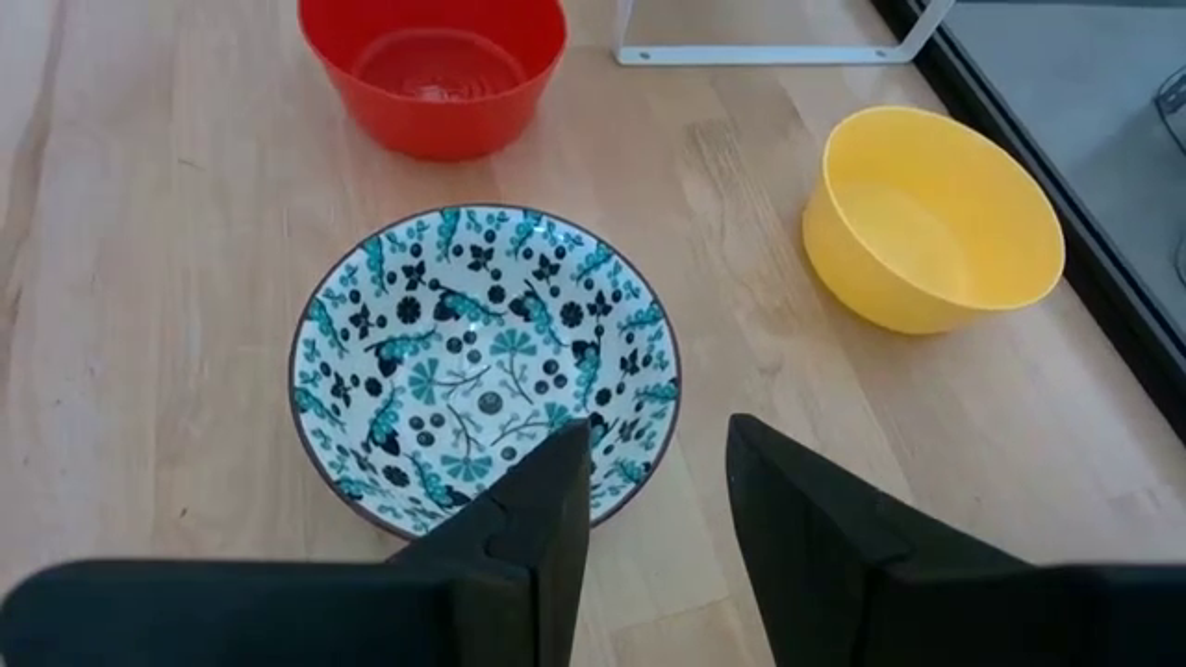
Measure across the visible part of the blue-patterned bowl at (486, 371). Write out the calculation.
Real span ≈ 11.8 cm
Opposite edges: (290, 382), (676, 354)
Apparent span = √((676 - 290)² + (382 - 354)²) = 387 px
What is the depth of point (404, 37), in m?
0.324
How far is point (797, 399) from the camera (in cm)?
26.4
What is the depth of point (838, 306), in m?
0.293
